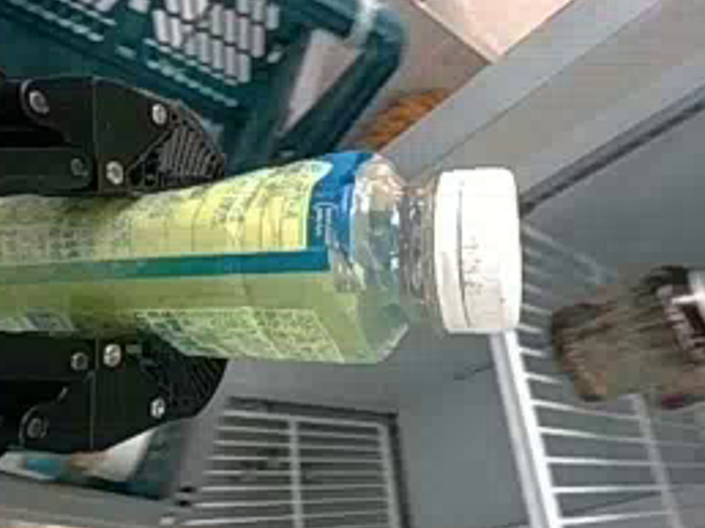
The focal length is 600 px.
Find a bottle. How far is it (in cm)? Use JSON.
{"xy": [288, 264], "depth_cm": 13.5}
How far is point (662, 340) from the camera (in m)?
0.343
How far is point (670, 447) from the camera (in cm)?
59.7
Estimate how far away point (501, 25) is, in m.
1.491
